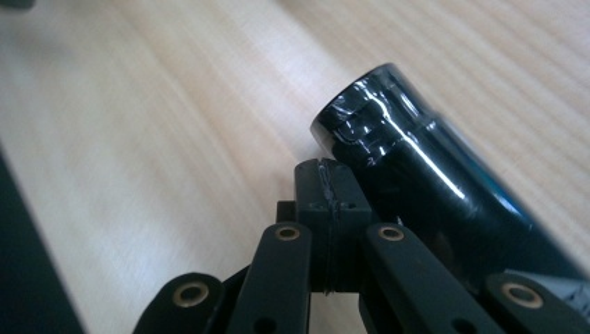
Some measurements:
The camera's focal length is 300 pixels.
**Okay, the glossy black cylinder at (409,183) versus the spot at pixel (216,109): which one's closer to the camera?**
glossy black cylinder at (409,183)

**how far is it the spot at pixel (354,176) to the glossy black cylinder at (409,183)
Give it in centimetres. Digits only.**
1.7

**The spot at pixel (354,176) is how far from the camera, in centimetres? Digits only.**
9.0

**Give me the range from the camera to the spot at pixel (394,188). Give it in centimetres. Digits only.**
8.5

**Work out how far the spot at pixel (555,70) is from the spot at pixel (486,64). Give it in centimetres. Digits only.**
2.7

